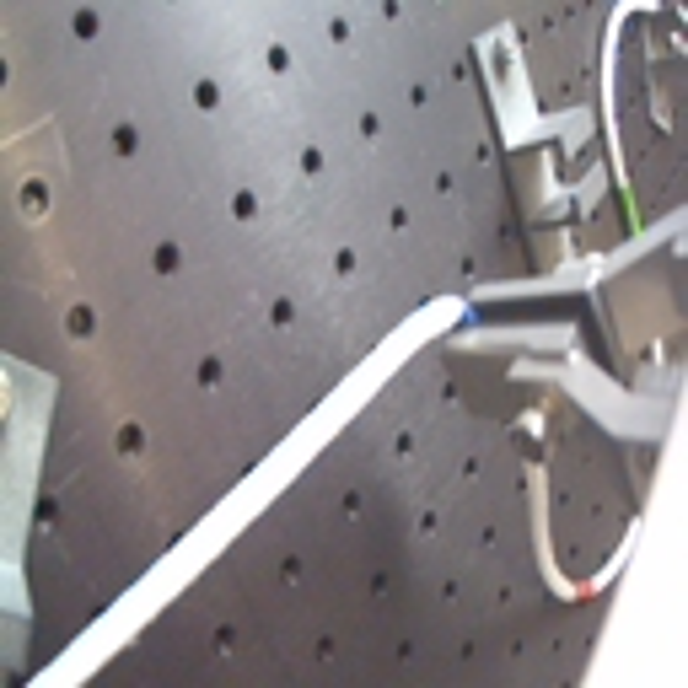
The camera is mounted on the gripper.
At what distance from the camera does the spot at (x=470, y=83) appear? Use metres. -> Looks like 0.21 m.
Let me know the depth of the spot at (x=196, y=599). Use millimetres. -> The camera is 141 mm from the spot at (x=196, y=599).
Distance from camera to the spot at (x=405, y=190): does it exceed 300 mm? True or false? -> False
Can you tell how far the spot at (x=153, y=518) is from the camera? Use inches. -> About 5 in.
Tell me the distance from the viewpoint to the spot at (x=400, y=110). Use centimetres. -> The spot at (x=400, y=110) sits about 18 cm away.
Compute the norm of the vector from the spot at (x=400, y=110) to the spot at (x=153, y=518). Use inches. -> They're about 5 in apart.
